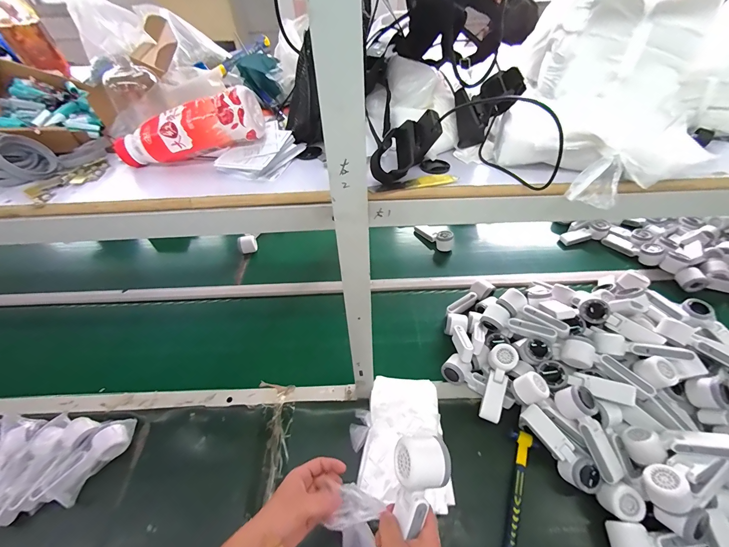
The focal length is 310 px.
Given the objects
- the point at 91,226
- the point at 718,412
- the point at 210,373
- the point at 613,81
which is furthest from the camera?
the point at 210,373

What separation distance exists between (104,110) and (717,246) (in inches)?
63.87

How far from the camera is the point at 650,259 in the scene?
100.6 cm

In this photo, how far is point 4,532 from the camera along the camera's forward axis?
23.54 inches

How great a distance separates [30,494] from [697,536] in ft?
3.973

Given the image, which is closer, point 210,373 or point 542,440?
point 542,440

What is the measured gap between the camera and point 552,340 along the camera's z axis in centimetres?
71.7

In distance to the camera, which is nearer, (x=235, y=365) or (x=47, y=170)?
(x=47, y=170)

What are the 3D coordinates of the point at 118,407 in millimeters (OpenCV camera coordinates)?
(-591, 322, 753)

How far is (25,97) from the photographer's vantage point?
0.492 m

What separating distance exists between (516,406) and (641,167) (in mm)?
553

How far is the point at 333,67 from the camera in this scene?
0.251m

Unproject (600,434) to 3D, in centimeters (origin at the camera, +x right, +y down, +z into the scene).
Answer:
(45.7, 31.2, 60.8)

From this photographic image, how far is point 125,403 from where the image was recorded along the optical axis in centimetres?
76.1

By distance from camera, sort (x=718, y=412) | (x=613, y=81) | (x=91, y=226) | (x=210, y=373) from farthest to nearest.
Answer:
(x=210, y=373) → (x=718, y=412) → (x=91, y=226) → (x=613, y=81)

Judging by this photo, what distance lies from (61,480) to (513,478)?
2.946 feet

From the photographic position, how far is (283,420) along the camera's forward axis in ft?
2.338

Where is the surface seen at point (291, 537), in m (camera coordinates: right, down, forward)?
(-0.093, 0.337, 0.400)

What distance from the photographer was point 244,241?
1.091 metres

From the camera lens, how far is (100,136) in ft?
1.598

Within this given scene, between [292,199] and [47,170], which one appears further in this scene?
[47,170]

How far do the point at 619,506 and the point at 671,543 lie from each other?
87mm

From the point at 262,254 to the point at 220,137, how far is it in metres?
0.758
